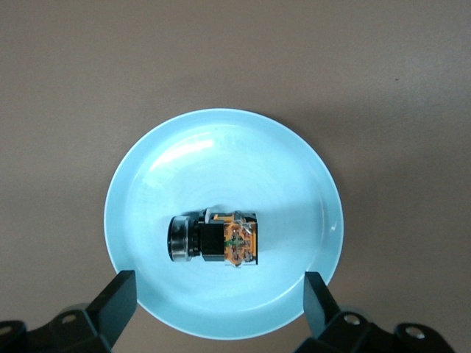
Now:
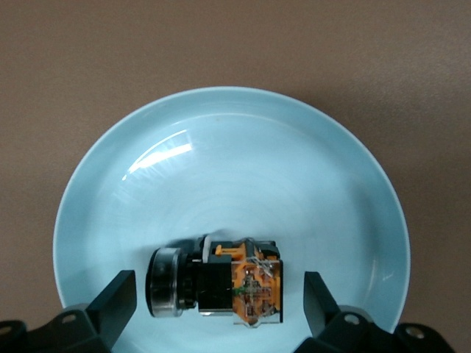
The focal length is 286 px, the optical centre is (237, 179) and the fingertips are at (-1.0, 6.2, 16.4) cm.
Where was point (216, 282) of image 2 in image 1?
[214, 237]
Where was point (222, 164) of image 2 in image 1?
[219, 159]
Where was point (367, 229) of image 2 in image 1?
[318, 206]
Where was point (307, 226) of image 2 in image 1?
[278, 203]
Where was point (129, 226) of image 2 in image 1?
[154, 201]
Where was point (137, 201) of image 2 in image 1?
[160, 185]
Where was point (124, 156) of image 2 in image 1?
[152, 153]
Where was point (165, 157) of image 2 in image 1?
[180, 154]
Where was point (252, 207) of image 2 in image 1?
[239, 189]
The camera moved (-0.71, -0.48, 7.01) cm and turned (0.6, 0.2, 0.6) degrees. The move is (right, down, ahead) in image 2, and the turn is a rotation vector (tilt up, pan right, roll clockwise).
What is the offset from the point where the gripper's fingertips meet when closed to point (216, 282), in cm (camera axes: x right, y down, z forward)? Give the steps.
Match in image 1: (214, 237)
Lens distortion: small
Without the rotation = (214, 237) rotated by (-0.6, -0.2, -0.6) degrees = (214, 240)
Disparity in y = 240 - 282 = -42 px
Pixels from centre = 240 - 179 = 61 px
Depth = (focal length * move down - pixels from centre * move ahead) / disparity = (286 * (-0.48) - 61 * 7.01) / (-42) = (-137.28 - 427.61) / (-42) = -564.89 / (-42) = 13.4 cm
Right of the camera = (x - centre x) * depth / focal length = (216 - 237) * 13.4 / 286 = -1.0 cm
Down from the camera = (y - centre y) * depth / focal length = (282 - 179) * 13.4 / 286 = 4.8 cm
Offset = (right, down, depth) - fingertips = (-1.0, 4.8, 13.4) - (-1.0, 6.2, 16.4) = (0.0, -1.4, -3.0) cm
Would closing now pinch that exact spot? maybe
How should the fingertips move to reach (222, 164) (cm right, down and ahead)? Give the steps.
Match in image 1: (219, 159)
Lens distortion: small
Without the rotation = (219, 159) rotated by (-0.6, -0.2, -0.6) degrees = (218, 162)
Disparity in x = 218 - 222 = -4 px, too small to triangulate
Depth by eye ~ 15.1 cm
Right of the camera = (x - centre x) * depth / focal length = (222 - 237) * 15.1 / 286 = -0.8 cm
Down from the camera = (y - centre y) * depth / focal length = (164 - 179) * 15.1 / 286 = -0.8 cm
Offset = (right, down, depth) - fingertips = (-0.8, -0.8, 15.1) - (-1.0, 6.2, 16.4) = (0.2, -7.0, -1.3) cm
Would closing now pinch that exact spot? no
